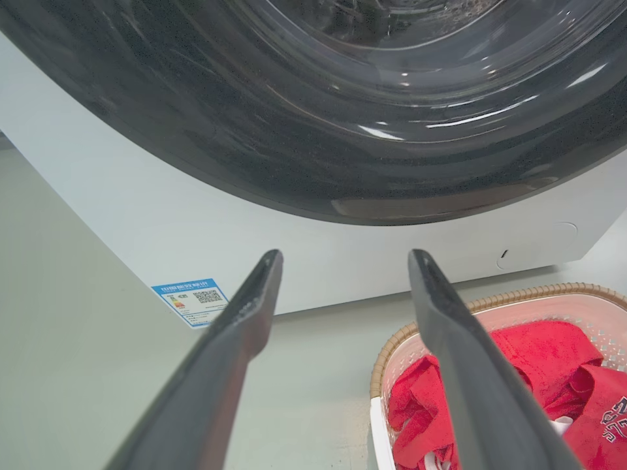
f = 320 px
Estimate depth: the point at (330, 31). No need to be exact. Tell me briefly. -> Depth: 0.21 metres.
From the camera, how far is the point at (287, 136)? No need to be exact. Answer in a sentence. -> I'd estimate 0.22 metres.
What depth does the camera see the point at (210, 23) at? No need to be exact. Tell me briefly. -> Approximately 0.18 metres.
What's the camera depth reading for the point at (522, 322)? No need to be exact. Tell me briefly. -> Looks like 0.34 metres.
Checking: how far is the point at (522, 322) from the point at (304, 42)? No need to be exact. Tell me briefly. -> Just about 0.36 metres.
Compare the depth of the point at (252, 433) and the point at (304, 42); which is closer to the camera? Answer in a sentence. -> I'd say the point at (304, 42).
